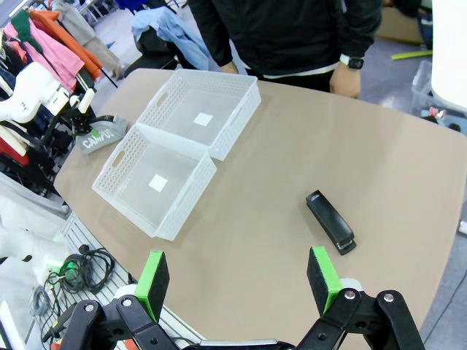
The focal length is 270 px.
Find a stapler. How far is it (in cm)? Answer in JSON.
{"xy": [330, 221], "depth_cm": 40.5}
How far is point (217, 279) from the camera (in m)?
0.486
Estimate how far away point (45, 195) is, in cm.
236.2
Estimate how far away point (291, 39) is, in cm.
61.3
